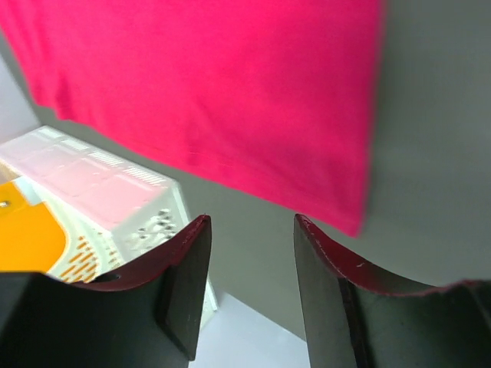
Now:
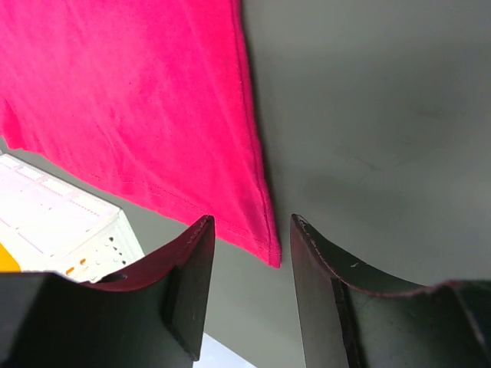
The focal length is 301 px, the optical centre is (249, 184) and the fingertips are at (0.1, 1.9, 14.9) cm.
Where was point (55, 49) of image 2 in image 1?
[138, 16]
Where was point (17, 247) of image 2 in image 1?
[79, 214]
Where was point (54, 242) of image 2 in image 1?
[115, 211]
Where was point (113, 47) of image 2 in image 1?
[214, 14]
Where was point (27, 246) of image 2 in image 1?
[89, 213]
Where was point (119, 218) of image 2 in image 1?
[172, 191]
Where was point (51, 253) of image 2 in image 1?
[114, 220]
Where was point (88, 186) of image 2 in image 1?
[142, 158]
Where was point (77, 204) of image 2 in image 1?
[126, 176]
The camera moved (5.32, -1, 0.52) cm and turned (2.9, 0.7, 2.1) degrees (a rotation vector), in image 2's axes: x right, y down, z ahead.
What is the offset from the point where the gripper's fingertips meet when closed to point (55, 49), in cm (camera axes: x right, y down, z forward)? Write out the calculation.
Match in image 1: (138, 16)
Lens distortion: small
Without the rotation = (138, 16) rotated by (-2.9, -0.7, -2.1) degrees = (131, 39)
Disparity in x = 131 - 55 = 76 px
Pixels from centre = 131 - 249 = -118 px
Depth = (focal length * move right - pixels from centre * move ahead) / disparity = (301 * 5.32 - (-118) * 0.52) / 76 = (1601.32 - (-61.36)) / 76 = 1662.68 / 76 = 21.9 cm
Right of the camera ≈ -14.4 cm
Down from the camera ≈ -9.9 cm
From the fingertips = (right, down, depth) - fingertips = (-14.4, -9.9, 21.9) - (0.1, 1.9, 14.9) = (-14.5, -11.8, 7.0) cm
Would the fingertips close on that exact spot? no
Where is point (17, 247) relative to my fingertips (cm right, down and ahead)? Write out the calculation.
Match in image 1: (79, 214)
Lens distortion: small
Without the rotation = (79, 214) rotated by (-2.9, -0.7, -2.1) degrees = (74, 236)
Disparity in x = 74 - 17 = 57 px
Pixels from centre = 74 - 249 = -175 px
Depth = (focal length * move right - pixels from centre * move ahead) / disparity = (301 * 5.32 - (-175) * 0.52) / 57 = (1601.32 - (-91)) / 57 = 1692.32 / 57 = 29.7 cm
Right of the camera ≈ -23.3 cm
Down from the camera ≈ 6.3 cm
From the fingertips = (right, down, depth) - fingertips = (-23.3, 6.3, 29.7) - (0.1, 1.9, 14.9) = (-23.4, 4.4, 14.8) cm
Would the fingertips close on that exact spot? no
